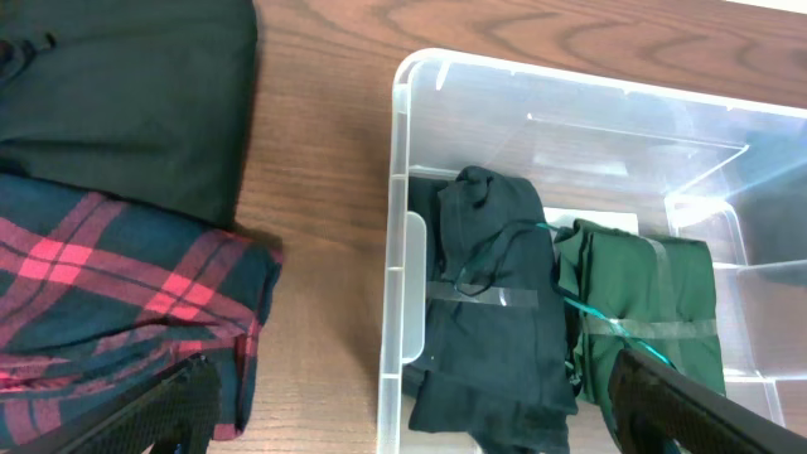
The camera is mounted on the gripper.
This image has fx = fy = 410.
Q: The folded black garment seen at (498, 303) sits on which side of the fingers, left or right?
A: Right.
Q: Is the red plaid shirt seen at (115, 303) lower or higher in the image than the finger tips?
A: Higher.
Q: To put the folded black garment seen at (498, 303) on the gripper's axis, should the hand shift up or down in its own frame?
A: Down.
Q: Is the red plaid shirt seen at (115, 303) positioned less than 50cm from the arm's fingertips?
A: Yep.
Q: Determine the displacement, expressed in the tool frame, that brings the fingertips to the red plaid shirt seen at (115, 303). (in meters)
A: Left by 0.179m; down by 0.080m; forward by 0.133m.
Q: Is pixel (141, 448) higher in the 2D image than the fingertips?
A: Nope.
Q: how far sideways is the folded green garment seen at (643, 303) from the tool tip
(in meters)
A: Right by 0.179m.
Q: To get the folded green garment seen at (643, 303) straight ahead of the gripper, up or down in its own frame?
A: Down.
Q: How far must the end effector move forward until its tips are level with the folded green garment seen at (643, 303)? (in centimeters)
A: 17.9cm.
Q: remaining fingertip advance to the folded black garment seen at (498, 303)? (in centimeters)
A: 17.5cm.
